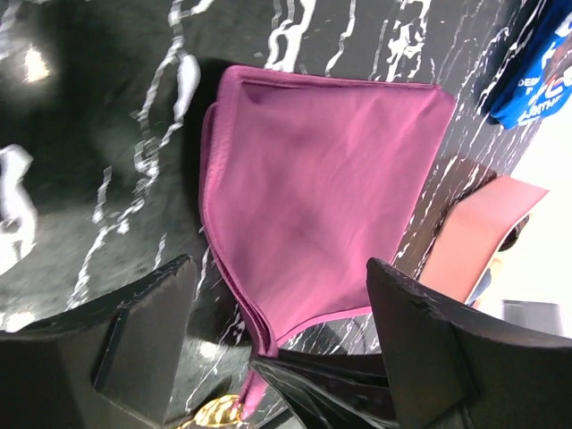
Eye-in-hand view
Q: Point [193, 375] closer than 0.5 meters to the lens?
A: Yes.
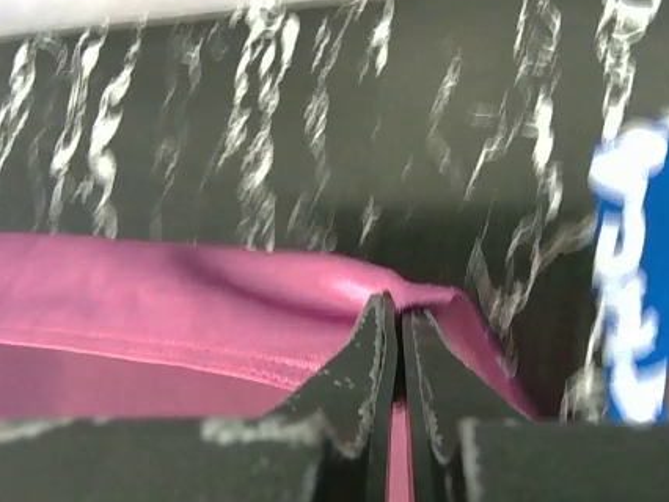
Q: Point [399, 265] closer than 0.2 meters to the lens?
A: No.
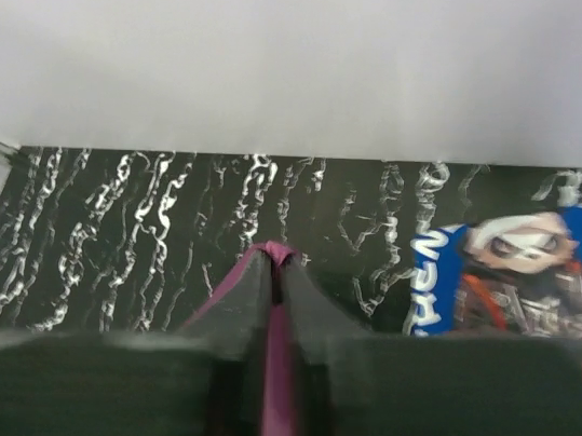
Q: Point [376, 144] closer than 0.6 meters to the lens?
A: Yes.
